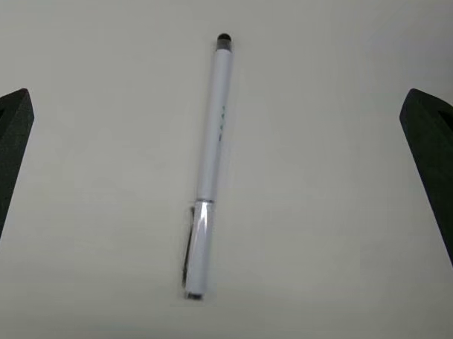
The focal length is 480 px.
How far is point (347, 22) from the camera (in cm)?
29.9
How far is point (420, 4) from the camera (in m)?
0.302
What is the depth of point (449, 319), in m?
0.244
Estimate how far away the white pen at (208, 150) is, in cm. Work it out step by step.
True size ~ 15.5 cm
Opposite edges: (192, 298), (222, 34)
Apparent size = sqrt((222 - 192)**2 + (298 - 34)**2) = 266 px
Distance from the camera = focal length * true size / apparent size = 480 * 15.5 / 266 = 28.0 cm
